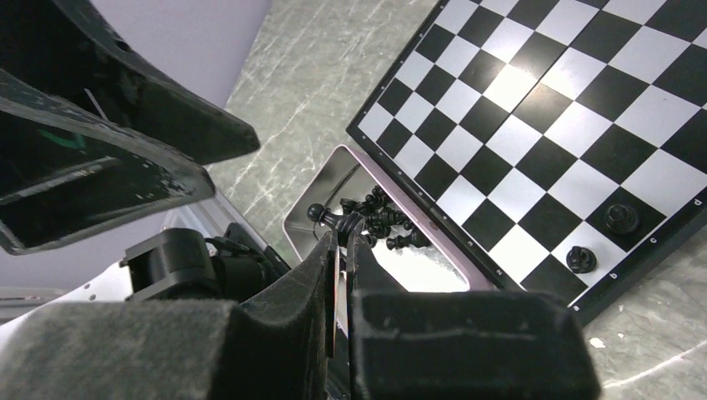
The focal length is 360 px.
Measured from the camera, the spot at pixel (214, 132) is 17.5 cm away.
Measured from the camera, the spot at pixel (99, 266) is 61.5 cm away.
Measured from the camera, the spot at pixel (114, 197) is 14.3 cm away.
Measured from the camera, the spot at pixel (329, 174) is 38.1 cm away.
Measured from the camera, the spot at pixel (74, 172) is 13.9 cm away.
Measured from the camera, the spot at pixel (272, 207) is 48.2 cm away.
